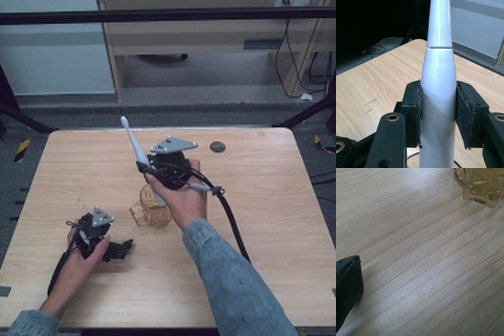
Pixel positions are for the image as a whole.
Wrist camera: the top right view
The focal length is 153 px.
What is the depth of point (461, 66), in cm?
42.2
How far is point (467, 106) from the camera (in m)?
0.08
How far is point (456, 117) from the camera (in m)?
0.10
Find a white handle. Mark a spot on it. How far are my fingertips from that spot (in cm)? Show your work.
Where the fingertips would meet: pixel (436, 92), depth ~ 11.2 cm
White handle: pixel (437, 105), depth ~ 9.0 cm
Forward = object depth - fingertip depth = 9.0 - 11.2 = -2.2 cm
Right of the fingertips ~ -0.1 cm
Down from the fingertips ~ 0.6 cm
Total distance = sqrt(forward**2 + right**2 + down**2) = sqrt((-2.2)**2 + (-0.1)**2 + 0.6**2) = 2.3 cm
